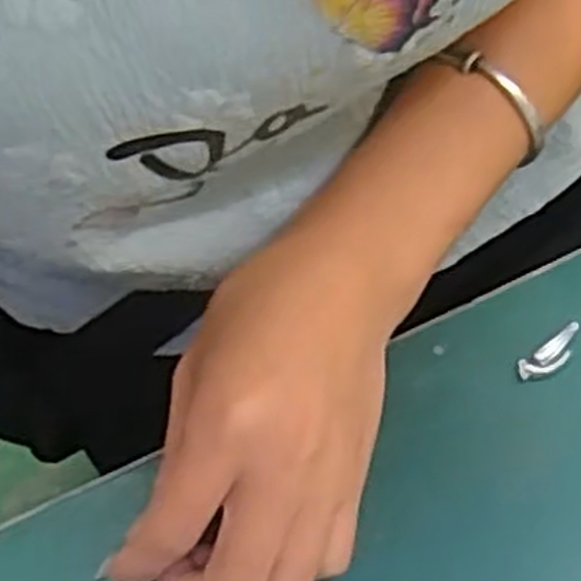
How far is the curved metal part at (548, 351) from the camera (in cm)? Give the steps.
Edge pixels: (516, 373), (580, 327)
Physical span: about 2.8 cm
Apparent span = sqrt((580 - 516)^2 + (373 - 327)^2) = 79 px
Focal length: about 980 px
Distance = focal length * physical span / apparent span = 980 * 2.8 / 79 = 34.7 cm
